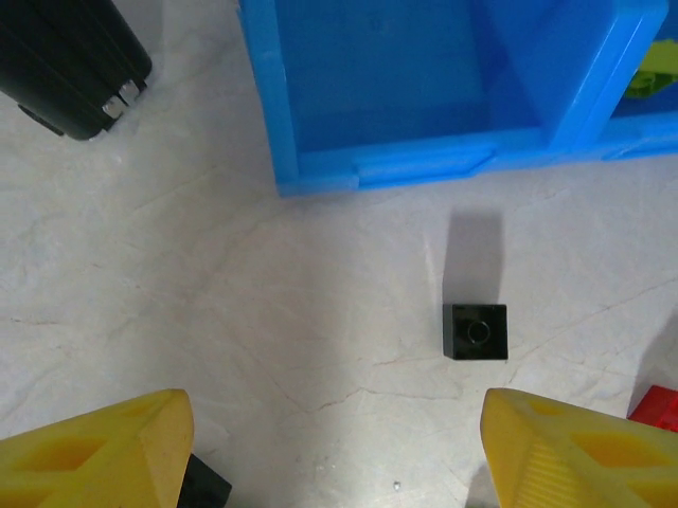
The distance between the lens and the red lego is 24.7cm.
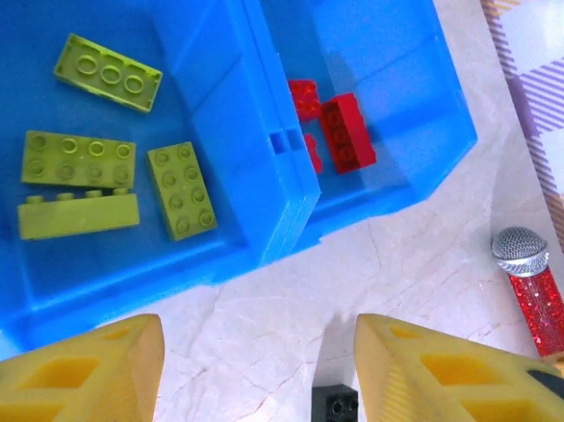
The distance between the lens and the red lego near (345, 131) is 32.0cm.
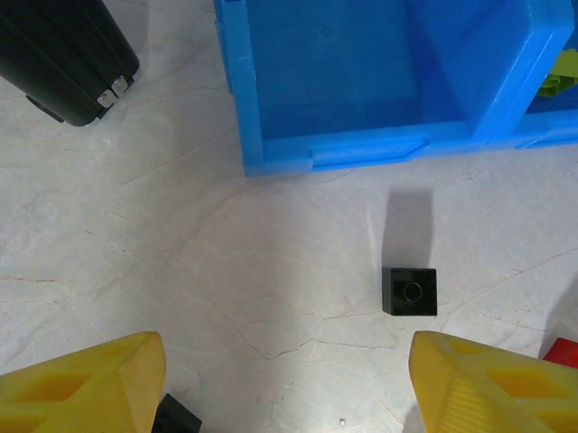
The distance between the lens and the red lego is 25.2cm.
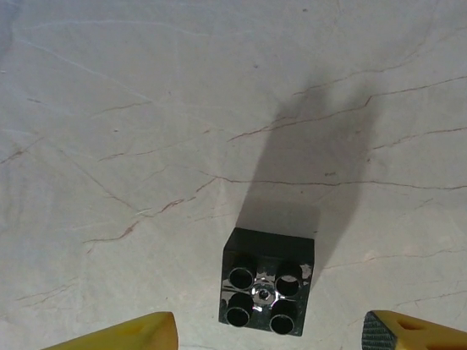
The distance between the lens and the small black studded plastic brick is 11.4cm.
